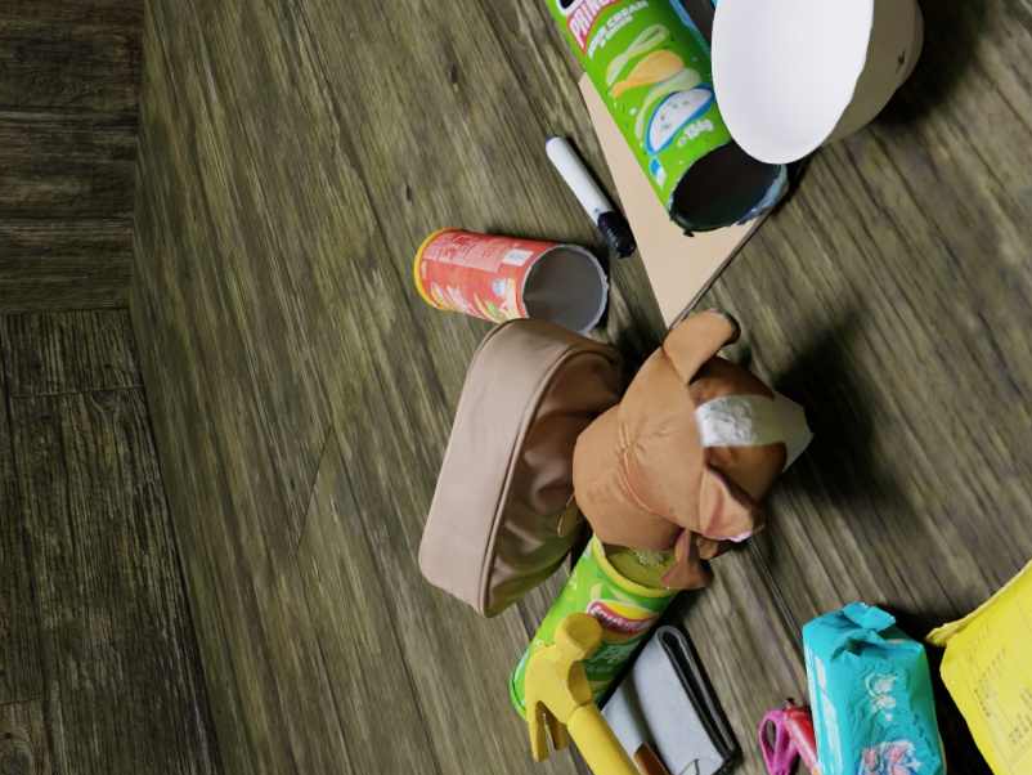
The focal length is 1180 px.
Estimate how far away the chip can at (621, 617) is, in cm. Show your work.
Opposite edges: (624, 547), (524, 717)
Physical size parallel to the image plane ≈ 14.0 cm
Apparent size = √((624 − 524)² + (717 − 547)²) = 197 px
Depth = focal length × physical size / apparent size = 1180 × 14.0 / 197 = 83.9 cm
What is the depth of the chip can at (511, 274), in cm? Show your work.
Opposite edges: (412, 267), (609, 294)
Physical size parallel to the image plane ≈ 15.6 cm
Apparent size = √((609 − 412)² + (294 − 267)²) = 199 px
Depth = focal length × physical size / apparent size = 1180 × 15.6 / 199 = 92.5 cm
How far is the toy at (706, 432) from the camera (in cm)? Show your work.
Opposite edges: (738, 323), (577, 507)
Physical size parallel to the image plane ≈ 13.8 cm
Apparent size = √((738 − 577)² + (507 − 323)²) = 244 px
Depth = focal length × physical size / apparent size = 1180 × 13.8 / 244 = 66.7 cm
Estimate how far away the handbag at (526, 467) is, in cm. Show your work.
Opposite edges: (562, 327), (474, 611)
Physical size parallel to the image plane ≈ 20.4 cm
Apparent size = √((562 − 474)² + (611 − 327)²) = 297 px
Depth = focal length × physical size / apparent size = 1180 × 20.4 / 297 = 81.1 cm
